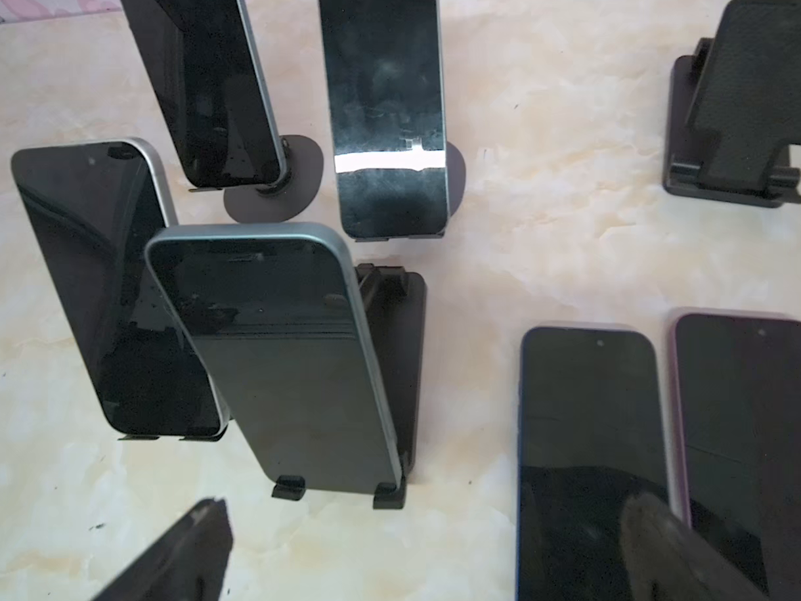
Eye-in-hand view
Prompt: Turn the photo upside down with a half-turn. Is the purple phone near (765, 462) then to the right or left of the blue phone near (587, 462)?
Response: Left.

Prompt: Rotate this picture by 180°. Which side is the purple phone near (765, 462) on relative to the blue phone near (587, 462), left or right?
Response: Left.

